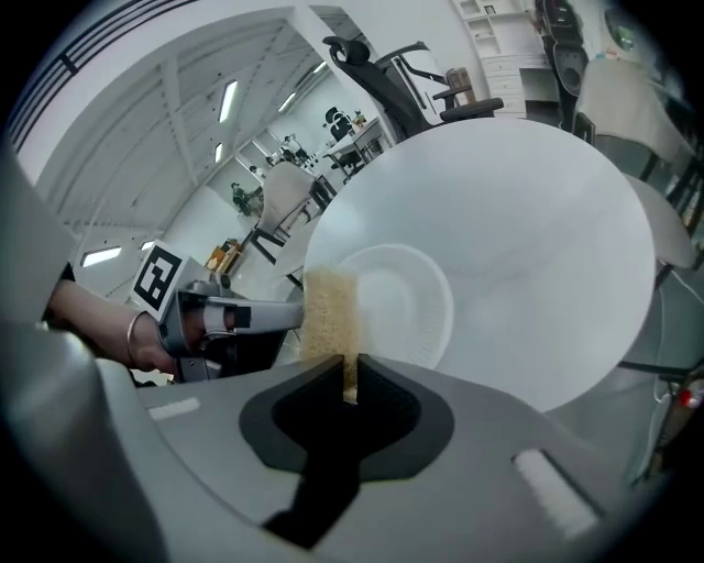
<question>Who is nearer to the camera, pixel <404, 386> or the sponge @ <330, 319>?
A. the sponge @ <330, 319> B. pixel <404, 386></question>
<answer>B</answer>
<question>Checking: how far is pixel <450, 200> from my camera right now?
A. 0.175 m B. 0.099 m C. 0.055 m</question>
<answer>A</answer>
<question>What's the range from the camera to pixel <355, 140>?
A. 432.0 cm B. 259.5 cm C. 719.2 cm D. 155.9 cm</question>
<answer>D</answer>
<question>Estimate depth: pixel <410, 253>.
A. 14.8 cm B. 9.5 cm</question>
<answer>A</answer>
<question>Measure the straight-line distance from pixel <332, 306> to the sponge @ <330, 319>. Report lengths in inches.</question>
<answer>0.4 in</answer>
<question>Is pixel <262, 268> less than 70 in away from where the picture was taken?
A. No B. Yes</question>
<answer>A</answer>
